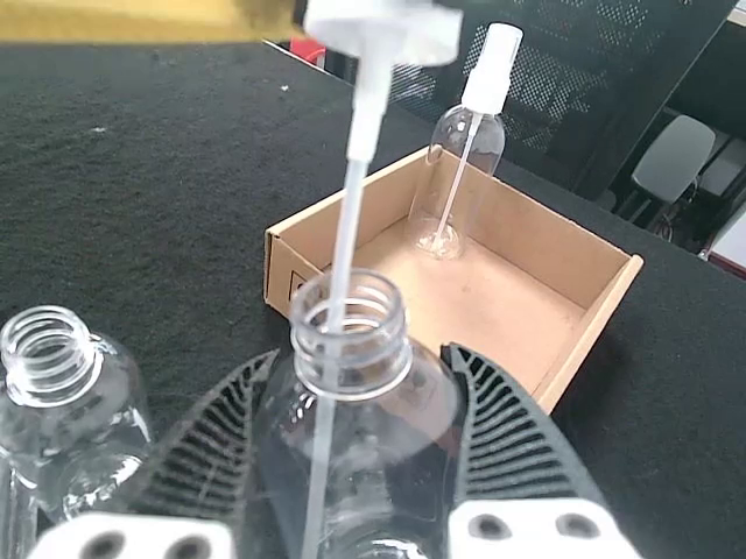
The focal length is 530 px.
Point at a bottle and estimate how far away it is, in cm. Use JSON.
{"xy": [470, 133], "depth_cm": 29.3}
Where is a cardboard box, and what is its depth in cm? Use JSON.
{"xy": [534, 288], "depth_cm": 33.3}
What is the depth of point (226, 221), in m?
0.330
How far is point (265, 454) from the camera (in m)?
0.107
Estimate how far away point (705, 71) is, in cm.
121.3
